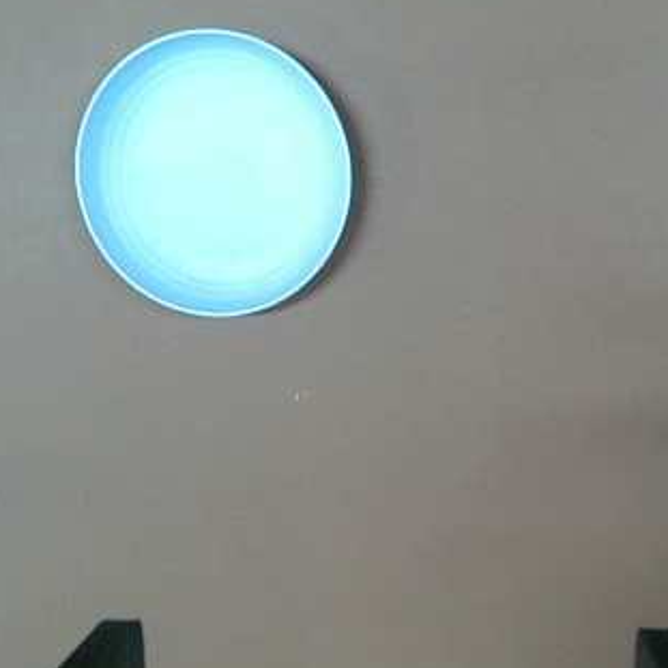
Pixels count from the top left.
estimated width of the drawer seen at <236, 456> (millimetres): drawer not visible
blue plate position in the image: <213, 170>
